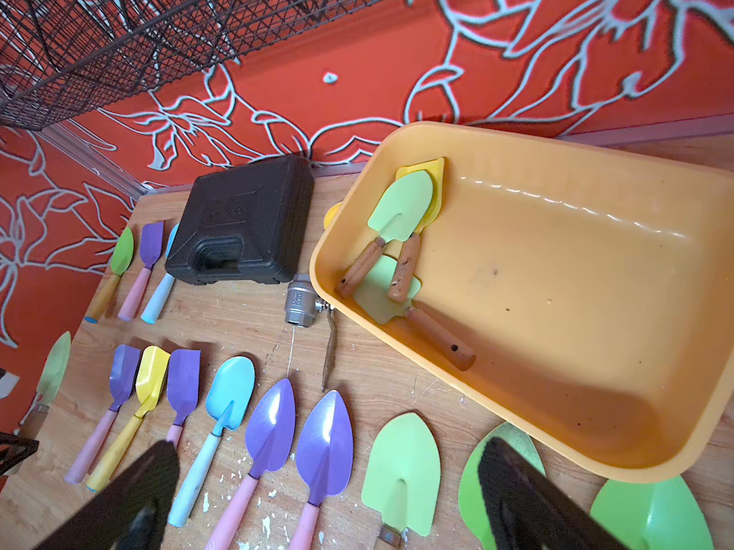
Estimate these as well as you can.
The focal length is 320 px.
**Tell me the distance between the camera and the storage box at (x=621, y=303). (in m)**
Approximately 0.301 m

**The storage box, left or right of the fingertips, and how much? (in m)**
0.276 m right

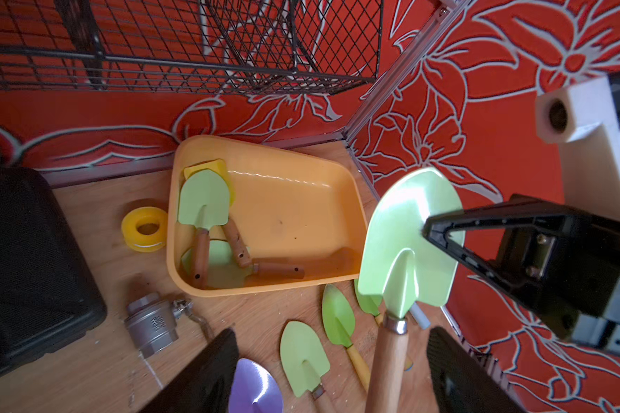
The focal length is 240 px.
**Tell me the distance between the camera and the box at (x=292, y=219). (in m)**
Approximately 0.497 m

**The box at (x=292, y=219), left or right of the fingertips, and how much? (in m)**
0.080 m left

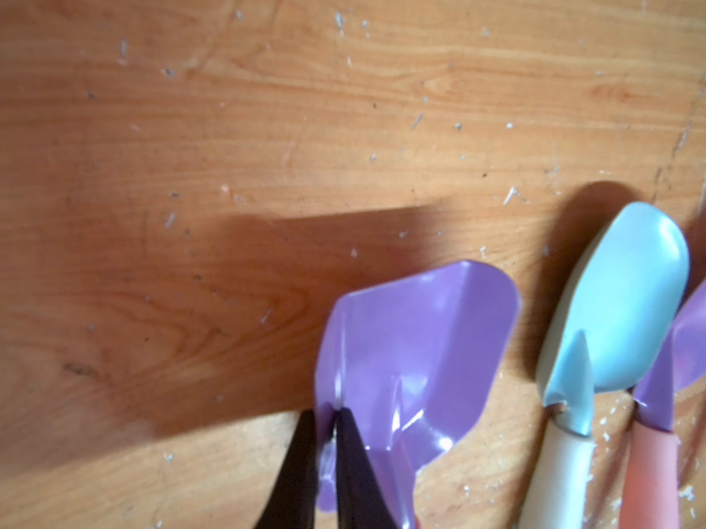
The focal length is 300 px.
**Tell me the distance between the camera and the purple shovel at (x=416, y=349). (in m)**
Approximately 0.108 m

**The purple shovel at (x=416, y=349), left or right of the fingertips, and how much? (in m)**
0.034 m right

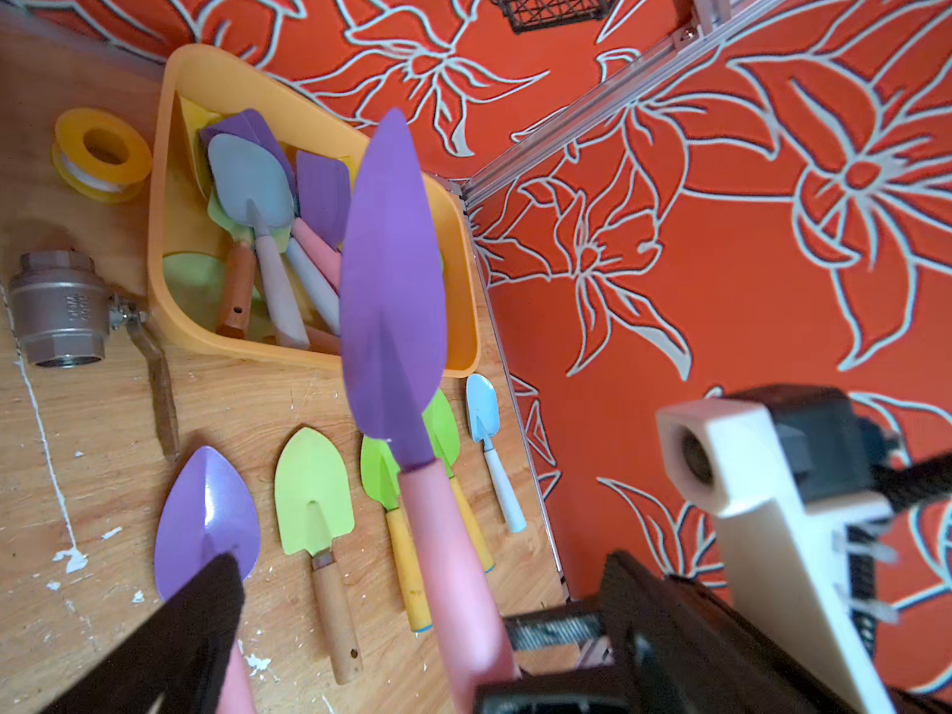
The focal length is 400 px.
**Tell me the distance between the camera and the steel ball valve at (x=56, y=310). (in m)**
Approximately 0.236 m

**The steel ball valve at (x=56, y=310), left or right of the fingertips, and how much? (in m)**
0.214 m left

